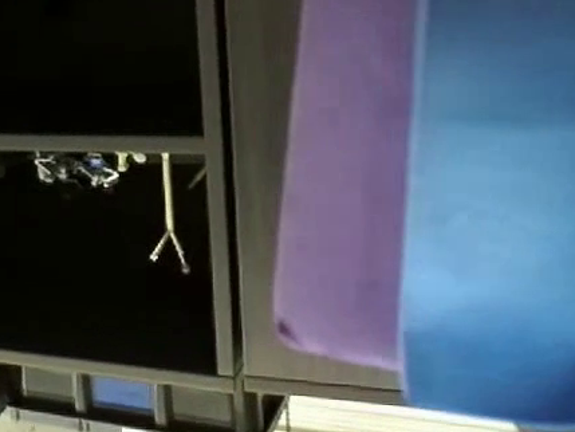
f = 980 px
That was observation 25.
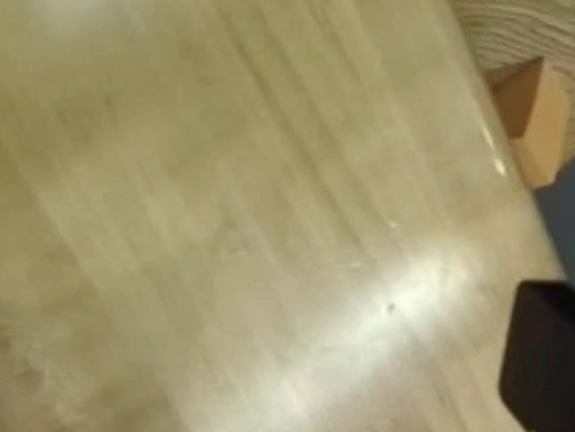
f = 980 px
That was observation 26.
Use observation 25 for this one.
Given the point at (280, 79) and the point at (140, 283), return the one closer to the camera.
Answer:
The point at (280, 79) is nearer.
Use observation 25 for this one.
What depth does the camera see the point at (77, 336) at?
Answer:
Its depth is about 4.8 feet.
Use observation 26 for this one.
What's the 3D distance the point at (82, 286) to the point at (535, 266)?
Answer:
Around 0.4 feet, point to point.
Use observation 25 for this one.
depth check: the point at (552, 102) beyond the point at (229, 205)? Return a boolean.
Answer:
false
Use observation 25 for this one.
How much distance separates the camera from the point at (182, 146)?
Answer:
It's roughly 4.3 feet from the lens.
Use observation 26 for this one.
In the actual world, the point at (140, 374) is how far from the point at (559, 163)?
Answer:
Around 1.5 feet.
